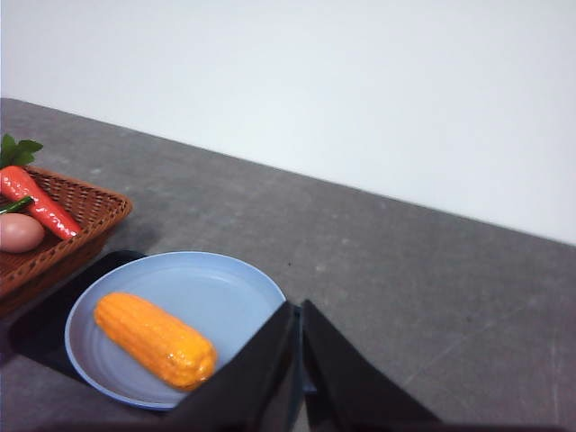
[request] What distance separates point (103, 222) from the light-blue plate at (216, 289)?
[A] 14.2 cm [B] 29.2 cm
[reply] A
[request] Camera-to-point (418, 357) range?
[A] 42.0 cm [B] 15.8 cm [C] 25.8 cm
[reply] A
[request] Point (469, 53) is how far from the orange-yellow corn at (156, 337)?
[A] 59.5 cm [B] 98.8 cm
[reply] A
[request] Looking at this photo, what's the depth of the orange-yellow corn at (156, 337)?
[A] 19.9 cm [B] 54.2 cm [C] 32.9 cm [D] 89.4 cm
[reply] C
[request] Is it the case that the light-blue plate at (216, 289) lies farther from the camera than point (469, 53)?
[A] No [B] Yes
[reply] A
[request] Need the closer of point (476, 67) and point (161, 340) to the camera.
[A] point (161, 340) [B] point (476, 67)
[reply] A
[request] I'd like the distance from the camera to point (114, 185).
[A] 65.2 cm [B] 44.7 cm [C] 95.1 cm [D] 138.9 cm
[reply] A
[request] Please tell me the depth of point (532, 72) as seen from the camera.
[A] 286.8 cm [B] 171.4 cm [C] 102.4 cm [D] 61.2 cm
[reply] D
